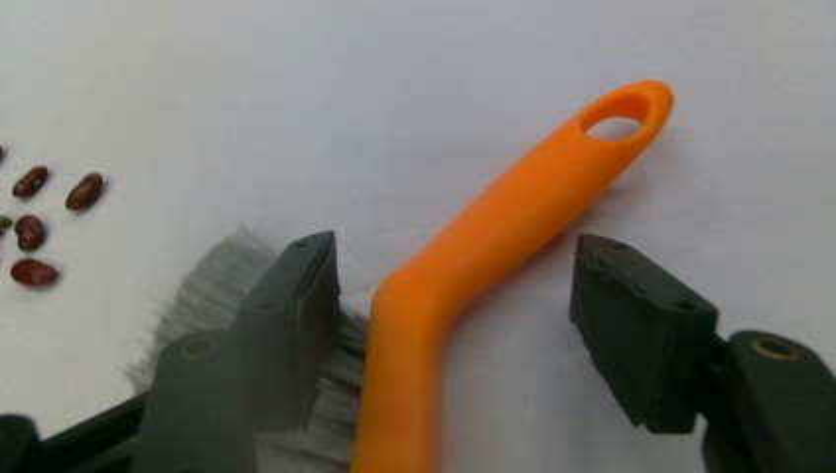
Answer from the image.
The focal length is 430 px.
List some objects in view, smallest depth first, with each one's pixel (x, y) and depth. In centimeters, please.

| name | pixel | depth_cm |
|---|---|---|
| orange brush | [415, 312] | 10.3 |
| red bean | [30, 270] | 13.9 |
| red bean | [30, 231] | 14.9 |
| red bean | [89, 188] | 15.7 |
| red bean | [32, 182] | 16.4 |

